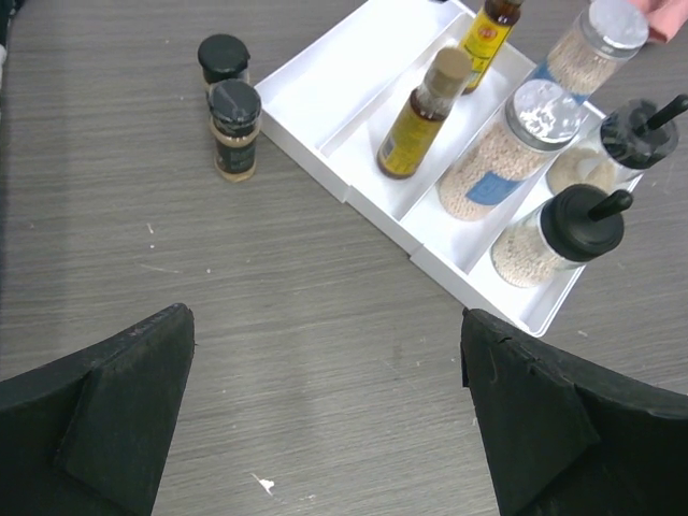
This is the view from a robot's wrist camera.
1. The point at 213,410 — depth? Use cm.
38.4 centimeters
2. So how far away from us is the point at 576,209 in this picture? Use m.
0.374 meters
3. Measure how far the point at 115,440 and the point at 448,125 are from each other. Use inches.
19.2 inches
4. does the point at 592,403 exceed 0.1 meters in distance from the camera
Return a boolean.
False
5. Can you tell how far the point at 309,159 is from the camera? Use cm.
44.8 centimeters
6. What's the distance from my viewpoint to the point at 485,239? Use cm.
47.8 centimeters
